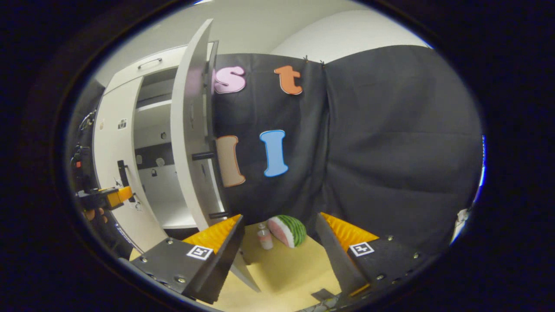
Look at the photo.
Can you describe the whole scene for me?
A fisheye view shows a white cabinet with an open door on the left, next to a black cloth backdrop with colorful letters on it. Below, a watermelon piece and a small bottle sit on a pale yellowish surface. Two gripper fingers with orange tips reach in from the bottom.
how far is the small bottle at x=265, y=237 from the spot at x=373, y=166 in real life
Around 65.8 centimeters
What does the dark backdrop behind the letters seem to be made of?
Black fabric
Tell me how far into the scene the watermelon slice at x=287, y=230 sits, measured from the camera.
Around 55.5 centimeters
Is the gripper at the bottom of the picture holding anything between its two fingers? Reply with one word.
Nothing
Judging by depth only, is the small bottle at x=265, y=237 nearer to the viewer than the spot at x=333, y=195?
Yes
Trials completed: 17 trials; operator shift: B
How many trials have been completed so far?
17 trials have been completed so far.
